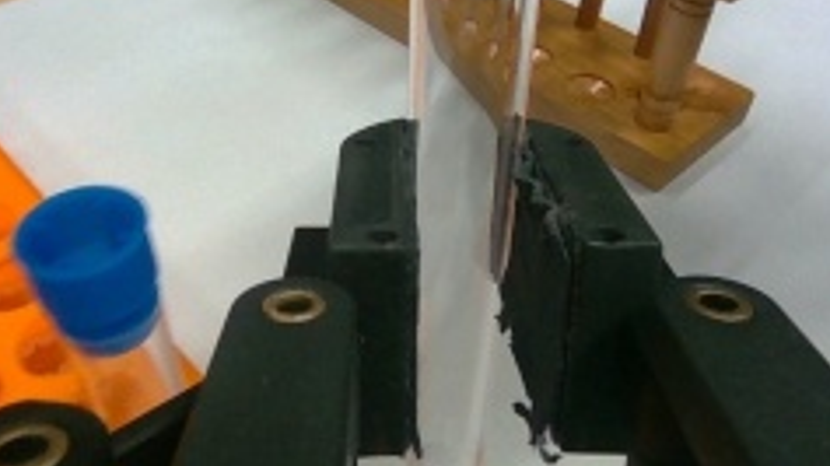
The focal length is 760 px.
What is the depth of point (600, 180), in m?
0.086
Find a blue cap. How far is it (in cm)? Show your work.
Location: (82, 247)
Endpoints: (60, 193), (135, 343)
Apparent span = √((135 - 60)² + (343 - 193)²) = 168 px
True span ≈ 2.2 cm
Distance from the camera = focal length · true span / apparent span = 760 · 2.2 / 168 = 10.0 cm
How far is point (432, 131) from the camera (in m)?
0.079
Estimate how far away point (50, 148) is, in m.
0.285
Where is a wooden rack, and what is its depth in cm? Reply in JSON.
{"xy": [621, 85], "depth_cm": 30.3}
